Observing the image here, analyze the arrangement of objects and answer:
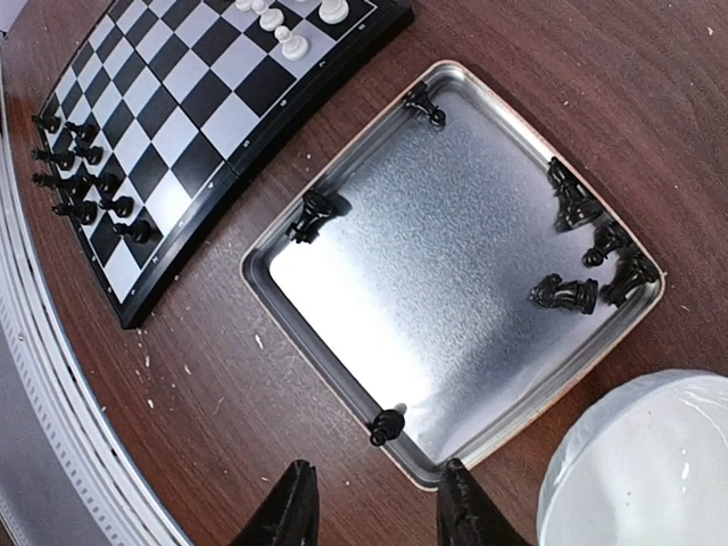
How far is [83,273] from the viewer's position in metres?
0.269

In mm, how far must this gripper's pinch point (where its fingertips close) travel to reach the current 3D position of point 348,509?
150

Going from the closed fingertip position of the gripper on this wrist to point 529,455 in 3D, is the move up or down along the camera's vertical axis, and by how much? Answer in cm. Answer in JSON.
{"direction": "down", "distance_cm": 4.7}

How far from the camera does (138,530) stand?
0.843 feet

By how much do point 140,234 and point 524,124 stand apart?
23.7 centimetres

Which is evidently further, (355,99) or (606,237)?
(355,99)

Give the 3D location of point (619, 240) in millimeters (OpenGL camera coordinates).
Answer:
(122, 14, -162)

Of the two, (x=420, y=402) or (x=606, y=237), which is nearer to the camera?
(x=606, y=237)

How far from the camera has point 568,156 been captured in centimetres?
18.0

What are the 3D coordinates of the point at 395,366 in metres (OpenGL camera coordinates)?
(0.014, -0.052, -0.202)

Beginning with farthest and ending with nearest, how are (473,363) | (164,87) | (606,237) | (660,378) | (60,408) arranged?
(60,408) > (164,87) > (473,363) > (606,237) > (660,378)

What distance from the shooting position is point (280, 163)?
0.220 metres

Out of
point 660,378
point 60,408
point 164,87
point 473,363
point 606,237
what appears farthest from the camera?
point 60,408

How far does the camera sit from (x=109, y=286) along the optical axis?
237 millimetres

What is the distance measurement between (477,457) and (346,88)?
0.217 m

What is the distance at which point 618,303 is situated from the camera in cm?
16.4

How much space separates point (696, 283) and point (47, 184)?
1.434ft

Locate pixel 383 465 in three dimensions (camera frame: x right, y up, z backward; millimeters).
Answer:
(8, -113, -203)

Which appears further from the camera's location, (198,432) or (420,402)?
(198,432)

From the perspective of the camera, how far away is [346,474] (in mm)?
209

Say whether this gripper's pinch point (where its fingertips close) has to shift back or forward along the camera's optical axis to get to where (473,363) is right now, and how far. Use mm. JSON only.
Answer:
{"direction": "forward", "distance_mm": 100}

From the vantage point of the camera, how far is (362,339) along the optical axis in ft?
0.676

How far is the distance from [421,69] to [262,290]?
155 millimetres

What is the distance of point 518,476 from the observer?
0.184m

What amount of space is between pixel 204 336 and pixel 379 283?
122 mm

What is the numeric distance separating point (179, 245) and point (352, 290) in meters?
0.113

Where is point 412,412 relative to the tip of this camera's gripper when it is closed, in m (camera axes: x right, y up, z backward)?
(0.021, -0.022, -0.107)
